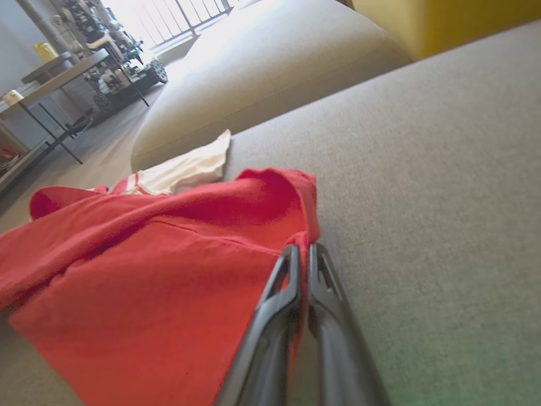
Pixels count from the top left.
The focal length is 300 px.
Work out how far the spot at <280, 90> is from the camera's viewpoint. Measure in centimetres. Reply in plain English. It's roughly 49.5 cm from the lens.
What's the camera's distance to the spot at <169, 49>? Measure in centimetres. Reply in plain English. Maybe 287.7 cm.
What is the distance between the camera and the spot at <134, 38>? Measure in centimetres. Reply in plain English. Around 238.4 cm.
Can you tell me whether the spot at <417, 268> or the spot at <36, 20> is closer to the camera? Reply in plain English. The spot at <417, 268> is the nearer one.
